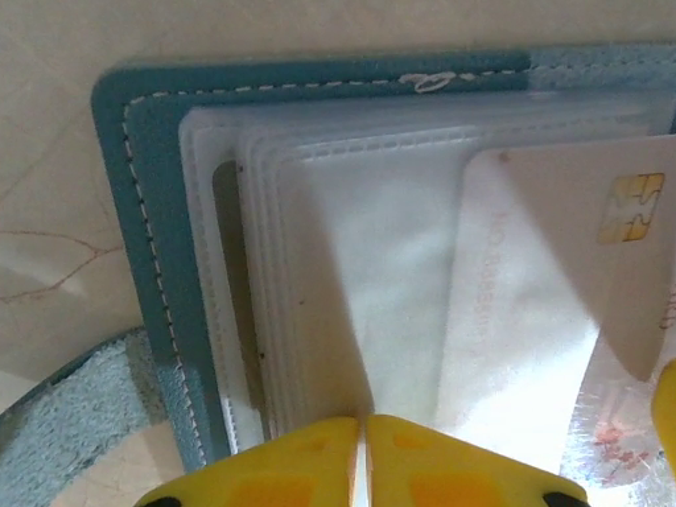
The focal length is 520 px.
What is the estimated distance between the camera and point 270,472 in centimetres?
7.1

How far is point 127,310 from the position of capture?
0.08 metres

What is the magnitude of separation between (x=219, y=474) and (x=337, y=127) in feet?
0.16

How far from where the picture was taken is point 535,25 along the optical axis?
71 millimetres

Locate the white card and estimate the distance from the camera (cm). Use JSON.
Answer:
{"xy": [561, 270], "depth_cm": 7.9}

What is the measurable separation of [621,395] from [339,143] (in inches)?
3.01

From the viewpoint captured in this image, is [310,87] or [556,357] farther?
[556,357]

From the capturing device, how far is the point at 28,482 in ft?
0.26

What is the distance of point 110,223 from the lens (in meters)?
0.07

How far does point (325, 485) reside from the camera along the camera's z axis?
0.07 meters

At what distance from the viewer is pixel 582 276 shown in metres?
0.08

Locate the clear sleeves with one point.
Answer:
[337, 256]

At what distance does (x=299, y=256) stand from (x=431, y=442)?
3.4cm

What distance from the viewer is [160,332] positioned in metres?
0.08

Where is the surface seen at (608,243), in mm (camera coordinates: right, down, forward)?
(42, -2, 78)

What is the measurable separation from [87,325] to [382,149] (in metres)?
0.06

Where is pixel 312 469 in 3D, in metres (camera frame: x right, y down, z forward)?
(-0.003, 0.029, 0.071)

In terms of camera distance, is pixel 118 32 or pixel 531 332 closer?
pixel 118 32
